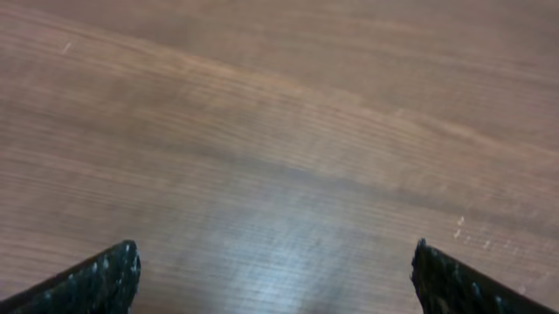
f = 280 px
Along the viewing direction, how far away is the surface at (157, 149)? Roughly 6.2in.
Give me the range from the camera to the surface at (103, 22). Roughly 7.7in.
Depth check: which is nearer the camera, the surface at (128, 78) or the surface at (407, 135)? The surface at (128, 78).
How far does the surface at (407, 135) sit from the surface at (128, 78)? Roughly 7.7in.
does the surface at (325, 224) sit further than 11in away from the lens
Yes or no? No.
